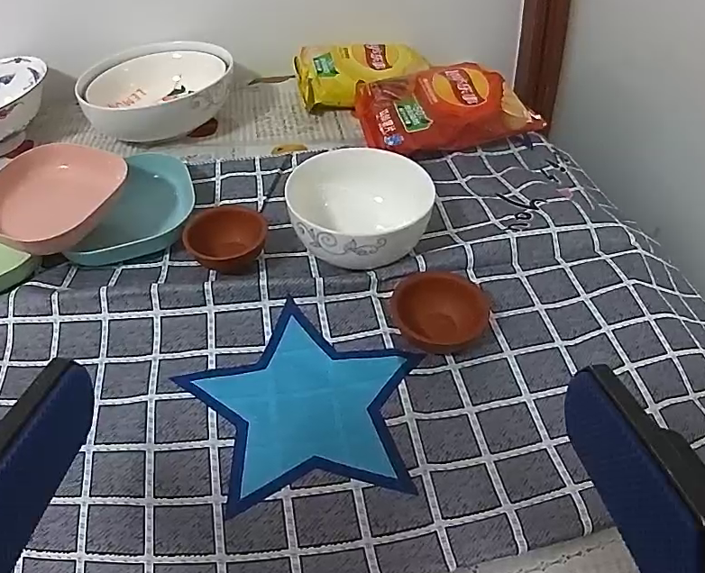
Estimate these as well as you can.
(1) Which is at less depth: the spot at pixel 212,487 or the spot at pixel 660,12?
A: the spot at pixel 660,12
B: the spot at pixel 212,487
Solution: B
(2) Work out how far the spot at pixel 57,274 is from the camera's viewpoint.
A: 0.210 m
B: 0.438 m
Solution: B
(3) From where this photo was taken, how far away is the spot at pixel 113,245?
A: 0.218 m
B: 0.476 m
Solution: B
